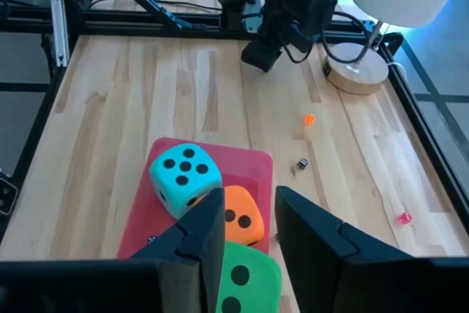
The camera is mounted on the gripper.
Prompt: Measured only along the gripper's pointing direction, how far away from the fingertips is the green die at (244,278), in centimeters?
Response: Around 9.9 centimetres forward.

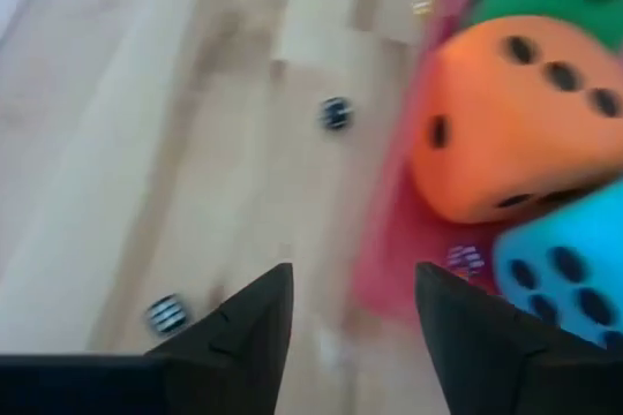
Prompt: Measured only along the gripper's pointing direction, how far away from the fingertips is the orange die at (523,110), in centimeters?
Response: Around 6.0 centimetres forward.

